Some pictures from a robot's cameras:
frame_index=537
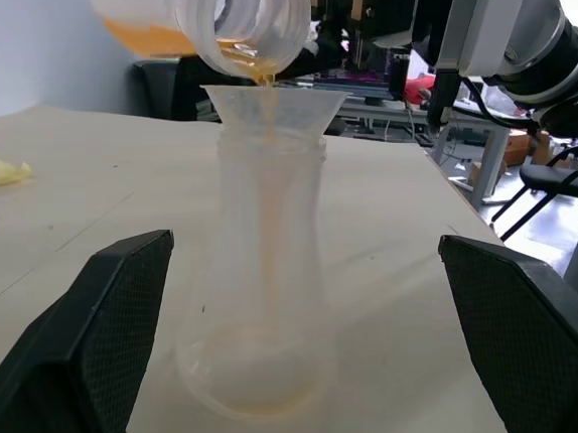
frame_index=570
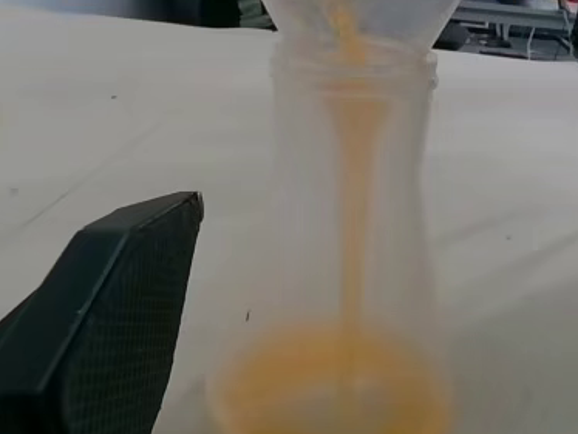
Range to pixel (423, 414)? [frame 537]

It's roughly 19.3 centimeters from the lens.

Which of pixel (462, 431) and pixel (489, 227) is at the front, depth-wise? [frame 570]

Pixel (462, 431) is nearer the lens.

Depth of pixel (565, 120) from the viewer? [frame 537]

30.9 centimeters from the camera.

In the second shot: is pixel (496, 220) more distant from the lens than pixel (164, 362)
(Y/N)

Y.

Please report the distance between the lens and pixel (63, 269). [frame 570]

Its depth is about 7.4 centimeters.

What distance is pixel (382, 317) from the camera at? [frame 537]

That's 26.2 centimeters.

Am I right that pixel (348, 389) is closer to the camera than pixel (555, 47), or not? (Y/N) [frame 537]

Y.

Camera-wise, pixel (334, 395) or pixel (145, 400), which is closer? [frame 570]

Closer: pixel (145, 400)

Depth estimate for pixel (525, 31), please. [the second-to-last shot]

Around 25.3 centimeters.

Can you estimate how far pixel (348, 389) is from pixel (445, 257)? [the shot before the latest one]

roughly 12.8 centimeters

